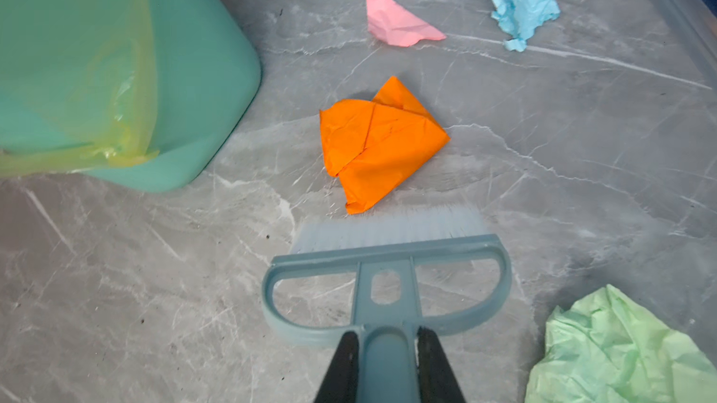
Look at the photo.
Query: Would you mind estimating how wide the orange paper scrap seen at 382,136 is?
Result: Approximately 10.1 centimeters.
